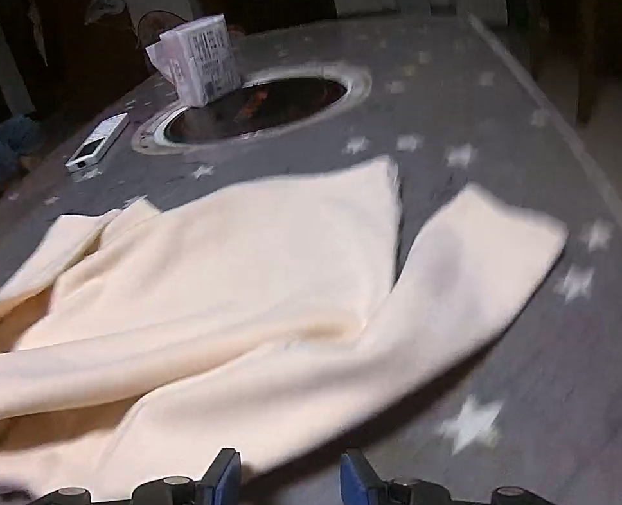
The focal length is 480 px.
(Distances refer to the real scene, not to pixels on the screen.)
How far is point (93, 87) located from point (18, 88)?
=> about 95.6 cm
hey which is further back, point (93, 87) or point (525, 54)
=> point (93, 87)
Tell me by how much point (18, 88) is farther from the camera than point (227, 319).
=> about 353.1 cm
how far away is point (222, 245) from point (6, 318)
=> about 15.8 cm
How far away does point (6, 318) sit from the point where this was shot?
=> about 27.5 cm
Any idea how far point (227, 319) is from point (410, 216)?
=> about 14.4 cm
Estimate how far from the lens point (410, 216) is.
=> about 31.4 cm
